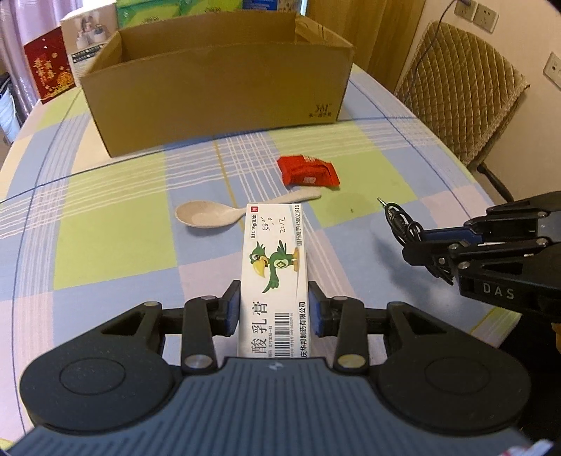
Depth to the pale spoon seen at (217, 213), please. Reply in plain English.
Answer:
Seen from the camera, the pale spoon seen at (217, 213) lies at a depth of 25.7 cm.
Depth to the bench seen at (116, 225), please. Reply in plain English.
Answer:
Seen from the camera, the bench seen at (116, 225) lies at a depth of 24.5 cm.
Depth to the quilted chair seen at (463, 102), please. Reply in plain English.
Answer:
Seen from the camera, the quilted chair seen at (463, 102) lies at a depth of 61.5 cm.
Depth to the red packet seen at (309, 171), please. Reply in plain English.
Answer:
Seen from the camera, the red packet seen at (309, 171) lies at a depth of 28.4 cm.
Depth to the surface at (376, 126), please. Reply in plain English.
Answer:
Seen from the camera, the surface at (376, 126) lies at a depth of 38.6 cm.
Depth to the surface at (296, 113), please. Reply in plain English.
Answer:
Seen from the camera, the surface at (296, 113) lies at a depth of 34.0 cm.
